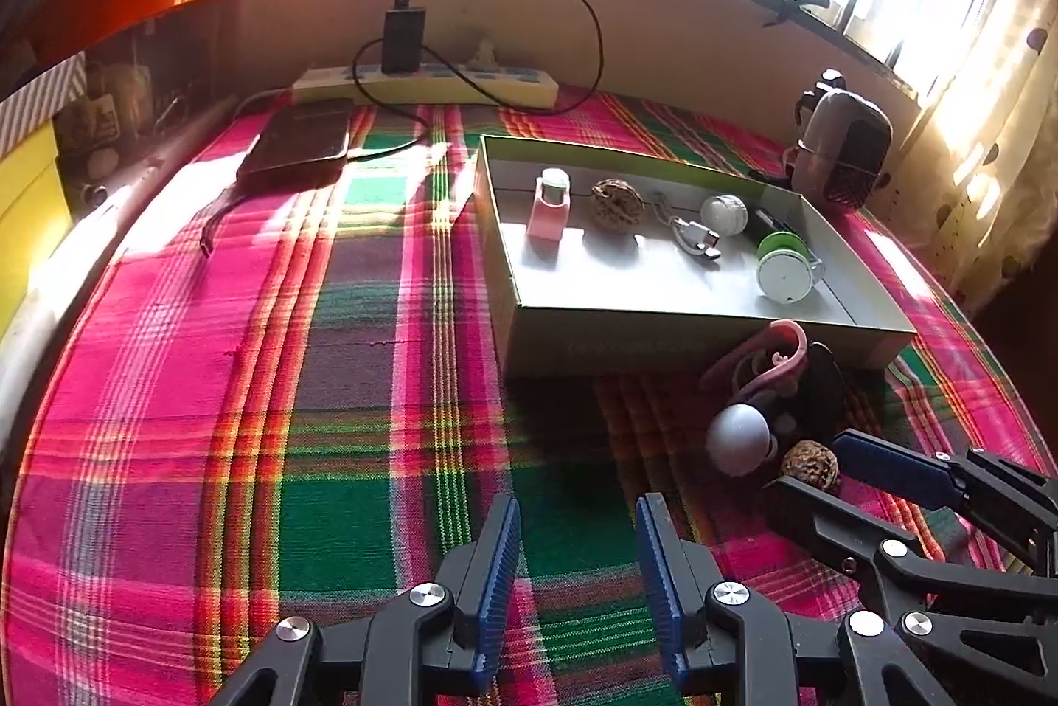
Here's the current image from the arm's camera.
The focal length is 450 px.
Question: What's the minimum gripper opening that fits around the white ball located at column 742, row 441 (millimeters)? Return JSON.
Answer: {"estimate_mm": 24}

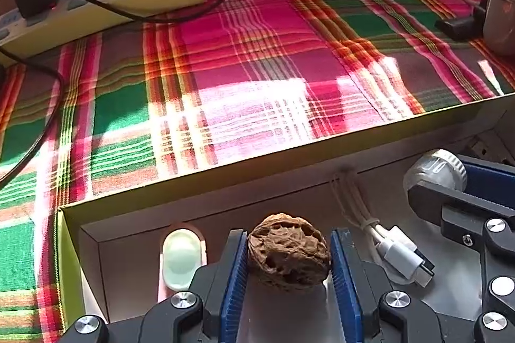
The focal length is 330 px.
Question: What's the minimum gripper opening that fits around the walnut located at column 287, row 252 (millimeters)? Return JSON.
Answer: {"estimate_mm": 28}

